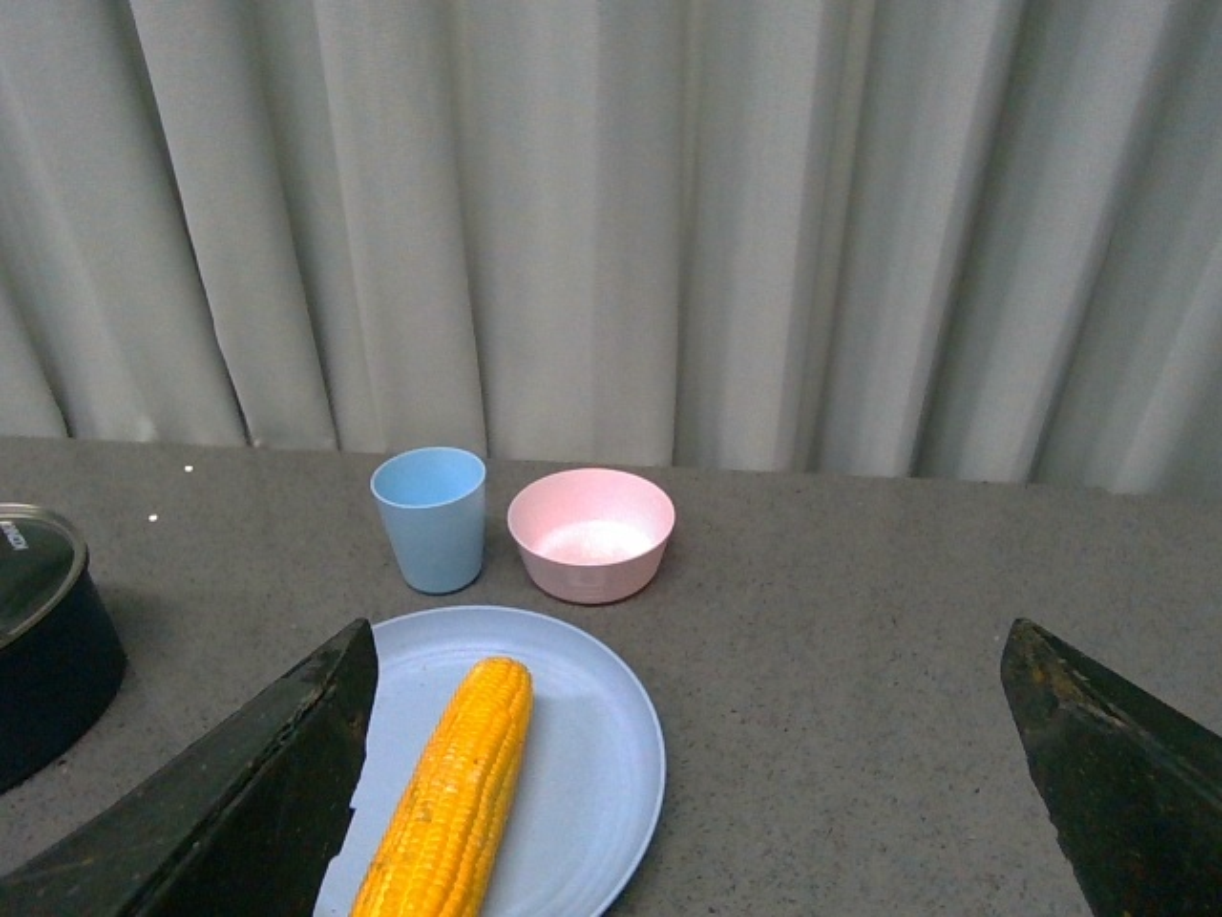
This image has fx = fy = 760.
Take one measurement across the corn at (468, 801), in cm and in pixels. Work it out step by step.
True size ≈ 4.7 cm
Edges: (412, 779), (506, 817)
Size in pixels = √((506 − 412)² + (817 − 779)²) = 101 px
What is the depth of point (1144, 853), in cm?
7.4
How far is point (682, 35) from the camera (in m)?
0.535
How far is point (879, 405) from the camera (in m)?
0.664
